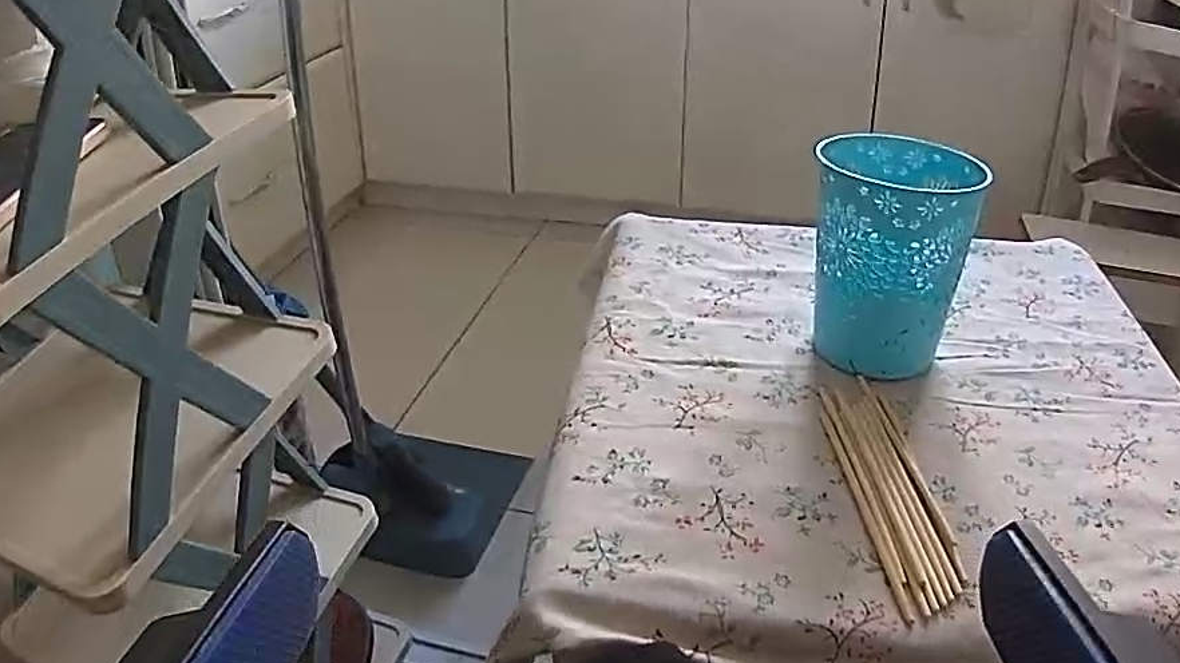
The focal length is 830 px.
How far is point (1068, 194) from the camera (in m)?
1.44
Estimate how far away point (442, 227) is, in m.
1.80
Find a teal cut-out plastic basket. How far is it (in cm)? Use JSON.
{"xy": [899, 205], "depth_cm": 53.6}
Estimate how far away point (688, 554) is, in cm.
46.0
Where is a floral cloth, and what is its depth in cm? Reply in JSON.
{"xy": [699, 517], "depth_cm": 48.7}
